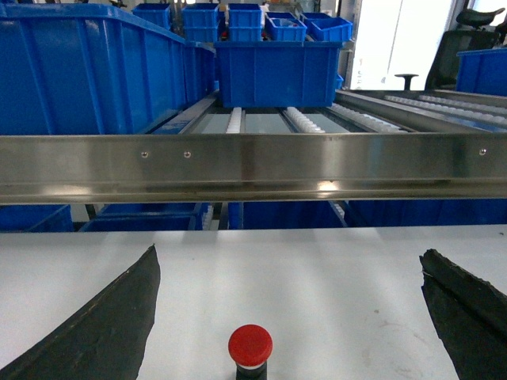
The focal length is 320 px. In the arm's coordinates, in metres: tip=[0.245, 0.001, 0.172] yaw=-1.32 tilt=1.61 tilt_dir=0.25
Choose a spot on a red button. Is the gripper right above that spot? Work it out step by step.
Red button: pixel (251, 345)
Going straight down, the gripper lands: below the picture
Gap right in the picture ≈ -0.014 m
Gap up in the picture ≈ 0.101 m
Picture right, in the arm's axes = (cos(yaw), sin(yaw)) = (cos(-1.32), sin(-1.32)) = (0.248, -0.969)
Picture up, in the arm's axes = (-sin(yaw), cos(yaw)) = (0.969, 0.248)
Move = gap right × picture right + gap up × picture up = -0.014 × (0.248, -0.969) + 0.101 × (0.969, 0.248) = (0.094, 0.039) m
Target = tip + move = (0.245, 0.001) + (0.094, 0.039) = (0.339, 0.040) m
Distance to move = √(0.094² + 0.039²) = 0.102 m
Lined up (within 0.02 m)? 0.102 ≥ 0.02, so no
